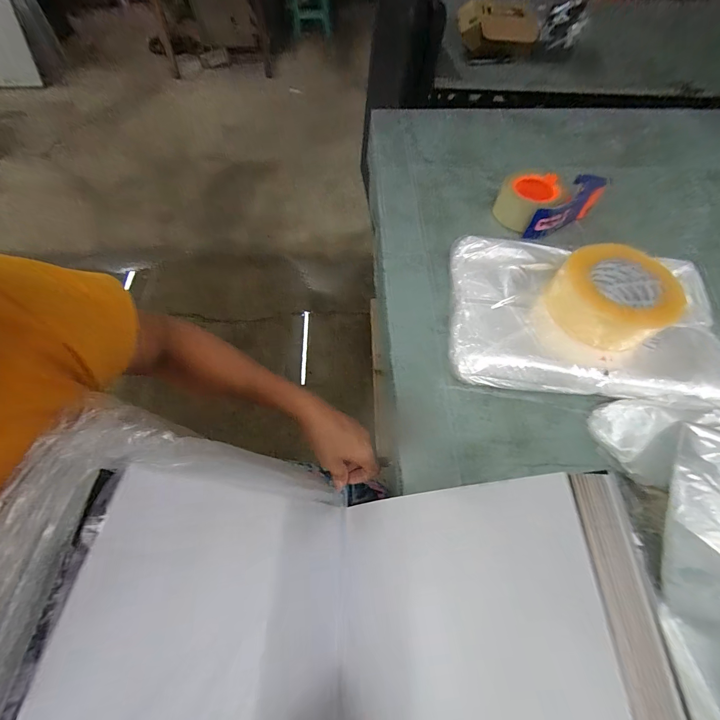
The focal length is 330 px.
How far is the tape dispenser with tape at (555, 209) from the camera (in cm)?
54.9
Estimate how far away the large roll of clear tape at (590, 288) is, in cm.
40.4
